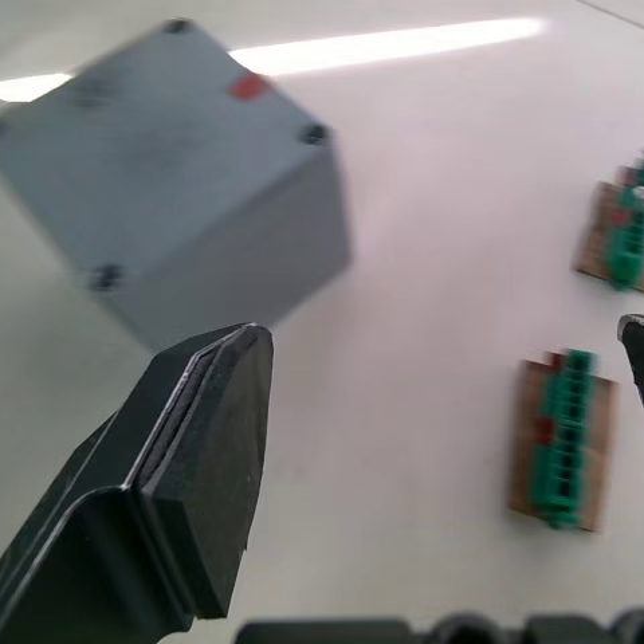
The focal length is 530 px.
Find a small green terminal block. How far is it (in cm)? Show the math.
Position in the image: (562, 412)
Endpoints: (552, 524), (568, 352)
Apparent span = sqrt((568 - 552)**2 + (524 - 352)**2) = 173 px
Physical span ~ 4.7 cm
Depth = focal length * physical span / apparent span = 530 * 4.7 / 173 = 14.4 cm
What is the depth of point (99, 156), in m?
0.133
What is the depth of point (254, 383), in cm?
8.6
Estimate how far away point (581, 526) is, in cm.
13.6
